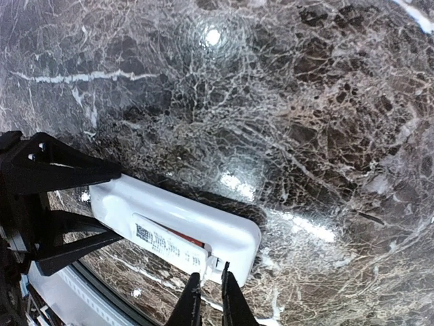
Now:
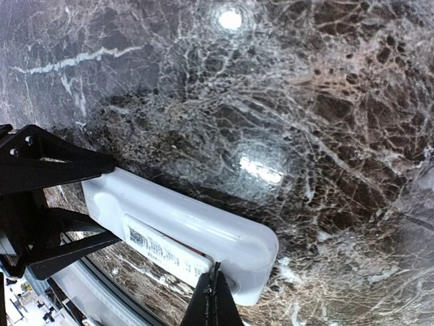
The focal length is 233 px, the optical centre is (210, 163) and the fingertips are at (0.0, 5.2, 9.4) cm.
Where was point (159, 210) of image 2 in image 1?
[166, 208]
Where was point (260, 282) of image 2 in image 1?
[246, 269]
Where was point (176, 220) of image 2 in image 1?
[180, 217]
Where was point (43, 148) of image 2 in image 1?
[53, 154]
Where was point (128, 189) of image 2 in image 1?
[136, 192]
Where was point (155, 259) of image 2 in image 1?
[158, 252]
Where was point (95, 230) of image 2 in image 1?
[97, 230]
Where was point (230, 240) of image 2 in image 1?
[224, 232]
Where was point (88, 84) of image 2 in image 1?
[101, 99]
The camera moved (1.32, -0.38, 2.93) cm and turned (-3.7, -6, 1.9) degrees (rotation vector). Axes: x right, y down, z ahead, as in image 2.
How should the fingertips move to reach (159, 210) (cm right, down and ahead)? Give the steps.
Match in image 1: (166, 208)
Lens distortion: small
With the camera's turn undone = (166, 208) rotated by (3.7, 6, -1.9) degrees = (192, 193)
Shift in x = 192 - 159 = 33 px
Pixels from centre = 192 - 210 = -18 px
Depth = (focal length · move right - pixels from centre · move ahead) / shift = (233 · 1.32 - (-18) · 2.93) / 33 = (307.56 - (-52.74)) / 33 = 360.3 / 33 = 10.9 cm
Right of the camera ≈ -2.5 cm
Down from the camera ≈ 2.3 cm
Offset = (right, down, depth) - fingertips = (-2.5, 2.3, 10.9) - (0.0, 5.2, 9.4) = (-2.5, -2.9, 1.5) cm
Between the fingers? no
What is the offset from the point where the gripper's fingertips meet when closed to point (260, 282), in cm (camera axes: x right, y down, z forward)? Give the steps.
Match in image 1: (246, 269)
Lens distortion: too large to triangulate
Estimated depth ≈ 9.2 cm
Right of the camera ≈ 2.2 cm
Down from the camera ≈ 5.2 cm
Offset = (right, down, depth) - fingertips = (2.2, 5.2, 9.2) - (0.0, 5.2, 9.4) = (2.2, 0.0, -0.2) cm
Between the fingers? maybe
